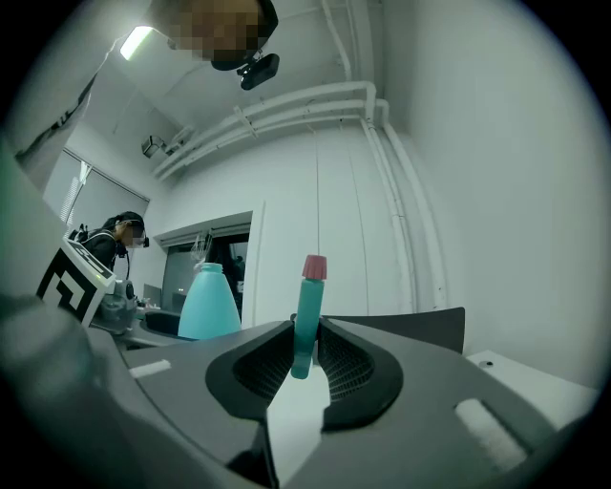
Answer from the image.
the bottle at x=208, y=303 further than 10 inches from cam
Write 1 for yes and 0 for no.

0

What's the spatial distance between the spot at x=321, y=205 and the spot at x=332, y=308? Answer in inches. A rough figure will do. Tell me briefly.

About 28 inches apart.

